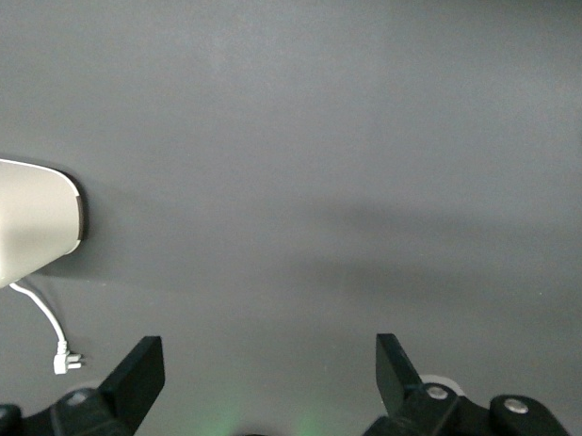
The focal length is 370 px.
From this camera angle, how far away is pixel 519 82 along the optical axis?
1.529ft

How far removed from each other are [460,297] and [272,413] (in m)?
0.379

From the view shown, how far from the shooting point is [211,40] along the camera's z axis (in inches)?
18.85

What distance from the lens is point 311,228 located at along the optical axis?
541 millimetres

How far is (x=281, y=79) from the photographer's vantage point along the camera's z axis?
0.486 meters

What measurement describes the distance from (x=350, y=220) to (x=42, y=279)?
0.509 m

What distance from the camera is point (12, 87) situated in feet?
1.685

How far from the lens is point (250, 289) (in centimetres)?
57.6

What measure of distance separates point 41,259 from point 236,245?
25.9 cm

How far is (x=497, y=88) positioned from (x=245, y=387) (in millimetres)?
601

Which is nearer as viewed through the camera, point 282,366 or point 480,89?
point 480,89

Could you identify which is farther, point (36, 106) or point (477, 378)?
point (477, 378)

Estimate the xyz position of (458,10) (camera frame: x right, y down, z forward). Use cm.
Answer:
(20.7, -25.7, 44.9)

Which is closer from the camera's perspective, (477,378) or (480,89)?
(480,89)

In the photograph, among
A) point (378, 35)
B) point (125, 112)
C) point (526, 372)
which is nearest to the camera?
point (378, 35)

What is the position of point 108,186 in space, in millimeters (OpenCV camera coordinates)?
(-272, -46, 546)

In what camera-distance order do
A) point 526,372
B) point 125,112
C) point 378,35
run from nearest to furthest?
1. point 378,35
2. point 125,112
3. point 526,372

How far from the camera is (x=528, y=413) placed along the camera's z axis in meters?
0.092

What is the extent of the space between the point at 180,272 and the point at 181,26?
1.156 feet

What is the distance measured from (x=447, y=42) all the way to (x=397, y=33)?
0.212 feet

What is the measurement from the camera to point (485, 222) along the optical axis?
1.706 ft

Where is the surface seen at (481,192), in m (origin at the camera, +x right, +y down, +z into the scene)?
(0.268, -0.036, 0.509)

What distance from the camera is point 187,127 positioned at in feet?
1.682
